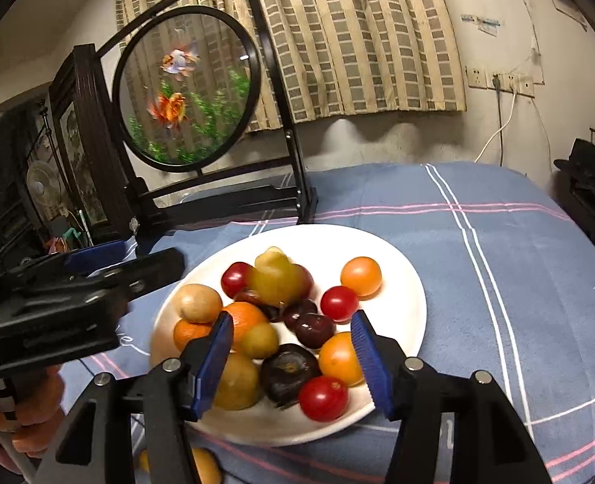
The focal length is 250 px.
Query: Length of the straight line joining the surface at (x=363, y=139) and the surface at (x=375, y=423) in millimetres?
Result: From the surface at (x=363, y=139) to the surface at (x=375, y=423) it is 956 mm.
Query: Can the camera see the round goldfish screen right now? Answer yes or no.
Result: Yes
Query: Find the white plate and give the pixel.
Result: (x=402, y=271)
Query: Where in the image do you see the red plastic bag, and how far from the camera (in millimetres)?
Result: I can't answer that: there isn't a red plastic bag in the photo.
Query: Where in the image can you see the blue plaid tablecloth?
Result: (x=500, y=271)
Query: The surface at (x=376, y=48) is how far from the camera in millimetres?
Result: The camera sees the surface at (x=376, y=48) at a depth of 646 mm.
